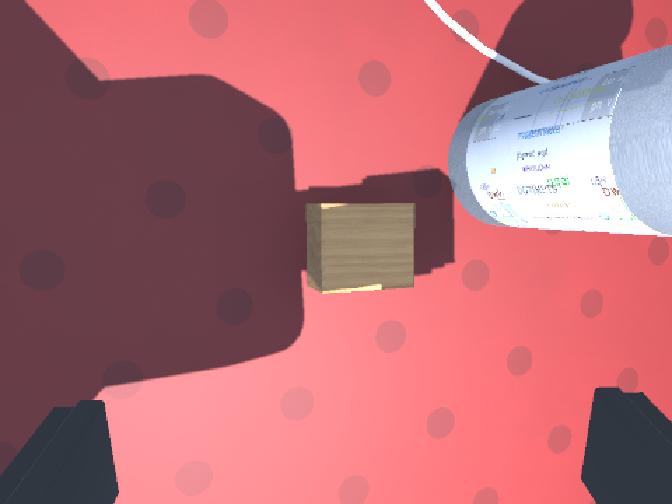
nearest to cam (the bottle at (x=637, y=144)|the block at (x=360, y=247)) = the bottle
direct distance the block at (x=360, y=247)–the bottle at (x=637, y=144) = 9.7 centimeters
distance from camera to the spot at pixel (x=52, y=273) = 19.7 centimeters
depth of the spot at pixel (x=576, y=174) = 17.3 centimeters
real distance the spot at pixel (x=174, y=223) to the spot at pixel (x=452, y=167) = 11.7 centimeters
